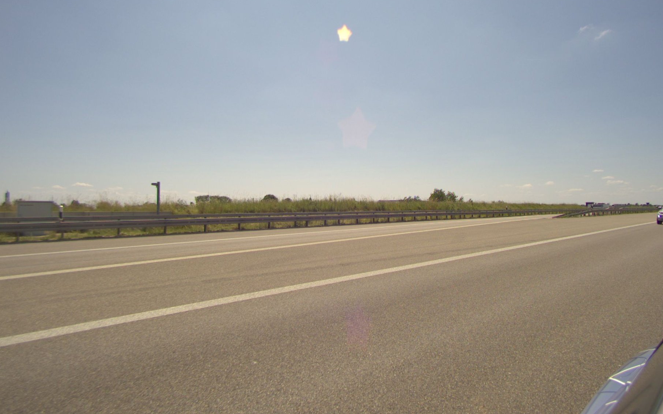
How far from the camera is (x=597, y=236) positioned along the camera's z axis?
15414 mm

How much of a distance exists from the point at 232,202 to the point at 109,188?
6990mm

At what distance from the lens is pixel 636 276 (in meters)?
7.25

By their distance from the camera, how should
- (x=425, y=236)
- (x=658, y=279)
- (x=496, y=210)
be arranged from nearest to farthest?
(x=658, y=279) < (x=425, y=236) < (x=496, y=210)

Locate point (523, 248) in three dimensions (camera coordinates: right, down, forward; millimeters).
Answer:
(5862, 1225, 11120)

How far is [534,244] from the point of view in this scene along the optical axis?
12.4 meters

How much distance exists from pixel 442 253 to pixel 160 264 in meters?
7.12

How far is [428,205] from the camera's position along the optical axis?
39966mm

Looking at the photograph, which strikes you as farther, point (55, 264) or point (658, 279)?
point (55, 264)

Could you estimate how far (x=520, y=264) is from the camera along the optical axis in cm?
837

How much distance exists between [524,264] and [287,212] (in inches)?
616

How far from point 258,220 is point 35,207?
10.1m

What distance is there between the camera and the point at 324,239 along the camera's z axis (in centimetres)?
1326

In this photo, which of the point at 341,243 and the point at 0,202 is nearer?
the point at 341,243

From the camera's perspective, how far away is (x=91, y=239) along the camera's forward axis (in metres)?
14.1

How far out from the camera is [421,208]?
3846 cm

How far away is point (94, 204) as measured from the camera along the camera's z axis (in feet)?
59.1

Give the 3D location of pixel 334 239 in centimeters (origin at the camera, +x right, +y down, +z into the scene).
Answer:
(11, 114, 1325)

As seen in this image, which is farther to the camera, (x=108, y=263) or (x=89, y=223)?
(x=89, y=223)

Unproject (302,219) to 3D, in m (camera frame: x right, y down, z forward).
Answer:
(-1.85, 0.73, 22.82)

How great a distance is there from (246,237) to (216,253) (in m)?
4.64

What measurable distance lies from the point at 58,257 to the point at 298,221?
55.3 ft

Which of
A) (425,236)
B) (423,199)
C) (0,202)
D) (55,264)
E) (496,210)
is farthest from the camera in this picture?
(496,210)
